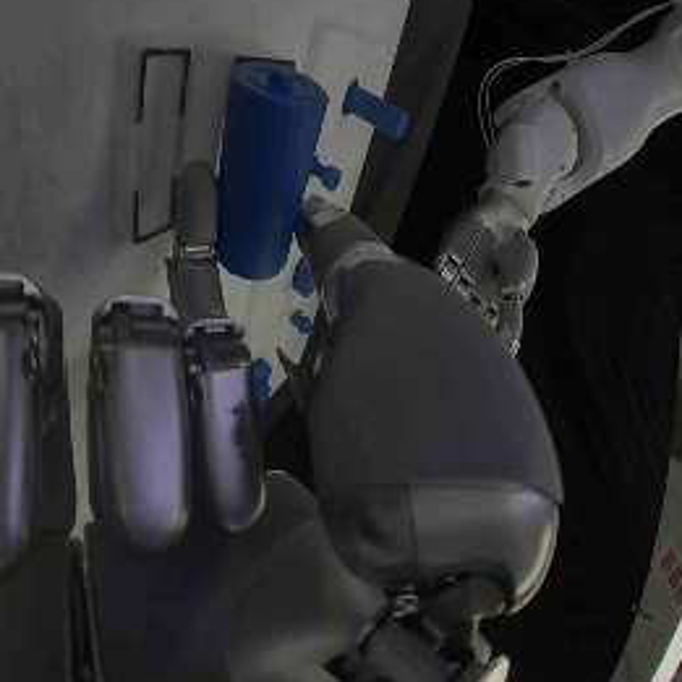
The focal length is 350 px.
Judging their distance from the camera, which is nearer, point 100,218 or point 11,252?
point 11,252

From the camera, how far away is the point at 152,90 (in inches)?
3.42

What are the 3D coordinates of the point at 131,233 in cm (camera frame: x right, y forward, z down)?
(-7.4, 10.8, -3.0)

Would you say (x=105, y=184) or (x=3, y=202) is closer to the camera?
(x=3, y=202)

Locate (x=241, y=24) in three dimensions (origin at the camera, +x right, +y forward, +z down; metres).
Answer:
(-0.036, 0.112, -0.101)

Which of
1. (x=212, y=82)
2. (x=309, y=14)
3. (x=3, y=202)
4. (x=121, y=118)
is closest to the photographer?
(x=3, y=202)

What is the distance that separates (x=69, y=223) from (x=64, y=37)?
4.7 cm

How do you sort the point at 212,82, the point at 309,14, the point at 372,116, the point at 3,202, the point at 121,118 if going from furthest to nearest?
the point at 372,116
the point at 309,14
the point at 212,82
the point at 121,118
the point at 3,202

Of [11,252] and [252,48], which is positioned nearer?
[11,252]

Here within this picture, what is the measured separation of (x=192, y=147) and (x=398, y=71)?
270mm

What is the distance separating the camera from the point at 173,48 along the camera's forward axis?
0.091 m

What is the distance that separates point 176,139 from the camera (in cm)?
10.5

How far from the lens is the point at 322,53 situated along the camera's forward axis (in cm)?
17.3

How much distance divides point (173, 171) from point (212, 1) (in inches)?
2.11

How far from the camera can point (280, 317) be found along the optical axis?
0.311m

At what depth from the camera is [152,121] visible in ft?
0.303

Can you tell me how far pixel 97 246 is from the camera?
3.97 inches

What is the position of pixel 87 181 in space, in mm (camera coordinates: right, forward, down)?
(-78, 85, -39)

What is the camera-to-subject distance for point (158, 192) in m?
0.109

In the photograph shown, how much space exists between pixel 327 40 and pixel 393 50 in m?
0.133

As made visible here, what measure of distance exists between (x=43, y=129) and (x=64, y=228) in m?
0.028

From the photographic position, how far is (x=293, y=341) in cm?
38.4

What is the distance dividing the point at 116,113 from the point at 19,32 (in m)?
0.039
